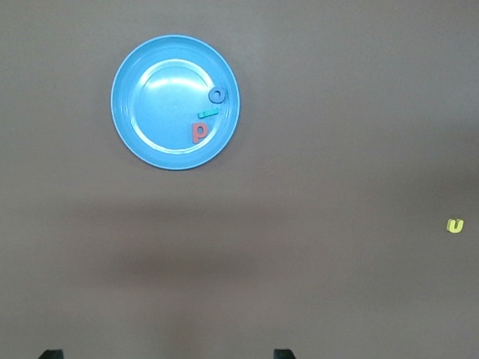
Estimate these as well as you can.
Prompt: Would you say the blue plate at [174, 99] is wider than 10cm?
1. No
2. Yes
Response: 2. Yes

